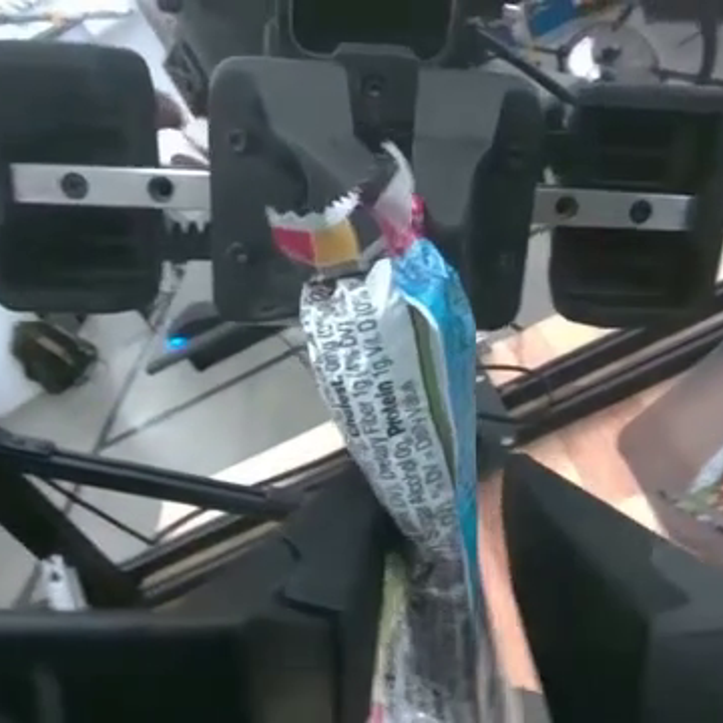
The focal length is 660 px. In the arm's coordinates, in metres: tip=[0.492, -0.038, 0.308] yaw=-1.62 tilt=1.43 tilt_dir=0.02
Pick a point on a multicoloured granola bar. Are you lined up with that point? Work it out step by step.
Multicoloured granola bar: pixel (410, 420)
Where the gripper would land if it went straight down: (445, 477)
Offset right in the image: about 0.003 m
Offset up in the image: about -0.016 m (measured in the arm's xy plane; from this camera angle, the point appears above the landing spot)
Image right, in the arm's axes = (cos(yaw), sin(yaw)) = (cos(-1.62), sin(-1.62)) = (-0.049, -0.999)
Image up, in the arm's axes = (-sin(yaw), cos(yaw)) = (0.999, -0.049)
Move = offset right * image right + offset up * image up = 0.003 * (-0.049, -0.999) + (-0.016) * (0.999, -0.049) = (-0.016, -0.002) m
Goal = tip + move = (0.492, -0.038) + (-0.016, -0.002) = (0.476, -0.040) m
Length of the move = sqrt((-0.016)^2 + (-0.002)^2) = 0.016 m
Lined up (within 0.02 m)? 0.016 < 0.02, so yes
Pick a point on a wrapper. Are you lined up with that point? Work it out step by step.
Wrapper: pixel (420, 583)
Where the gripper would land if it went straight down: (445, 477)
Offset right in the image: about -0.006 m
Offset up in the image: about -0.018 m
Image right, in the arm's axes = (cos(yaw), sin(yaw)) = (cos(-1.62), sin(-1.62)) = (-0.049, -0.999)
Image up, in the arm's axes = (-sin(yaw), cos(yaw)) = (0.999, -0.049)
Move = offset right * image right + offset up * image up = -0.006 * (-0.049, -0.999) + (-0.018) * (0.999, -0.049) = (-0.018, 0.007) m
Goal = tip + move = (0.492, -0.038) + (-0.018, 0.007) = (0.474, -0.031) m
Length of the move = sqrt((-0.018)^2 + 0.007^2) = 0.019 m
Lined up (within 0.02 m)? 0.019 < 0.02, so yes
